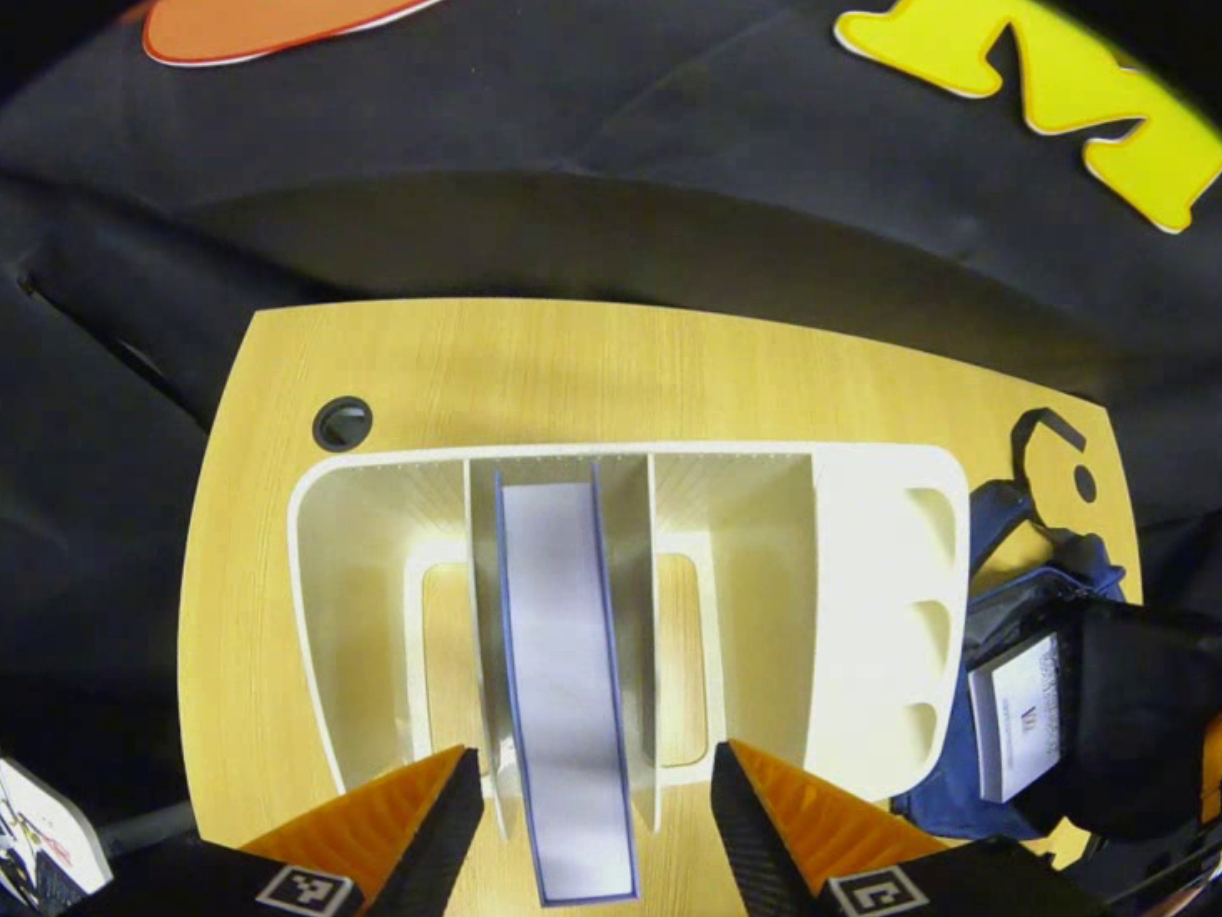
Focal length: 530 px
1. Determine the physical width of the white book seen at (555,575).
0.031 m
